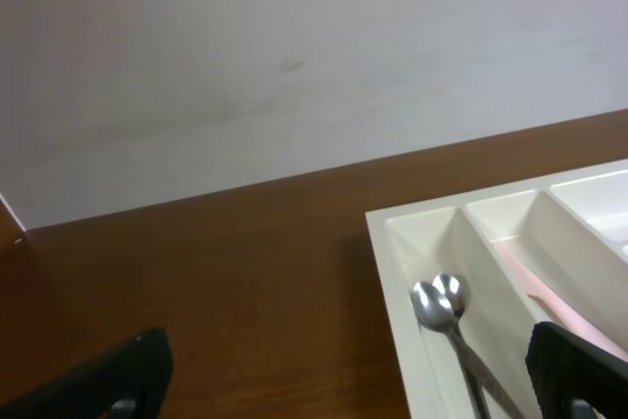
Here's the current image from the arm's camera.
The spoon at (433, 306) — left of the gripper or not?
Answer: nope
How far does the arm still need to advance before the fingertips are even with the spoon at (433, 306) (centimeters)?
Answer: 16.9 cm
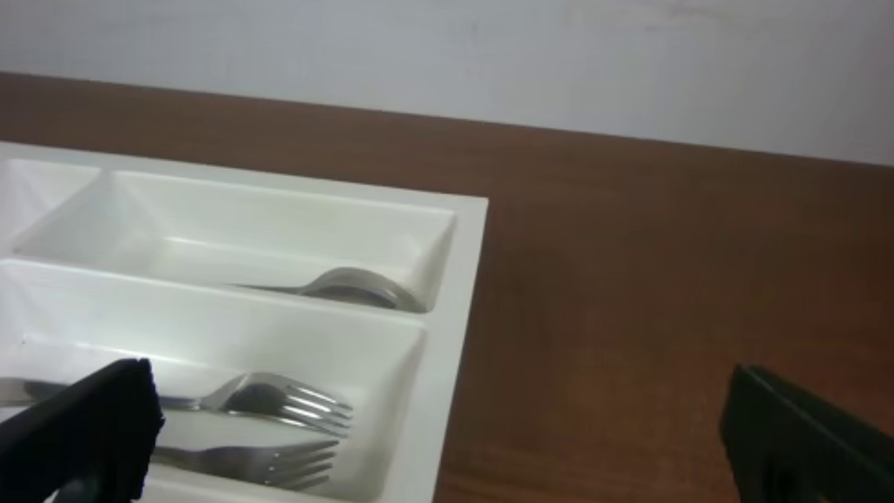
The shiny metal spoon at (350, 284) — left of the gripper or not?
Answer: yep
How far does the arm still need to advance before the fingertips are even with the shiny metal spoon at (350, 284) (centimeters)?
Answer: 23.5 cm
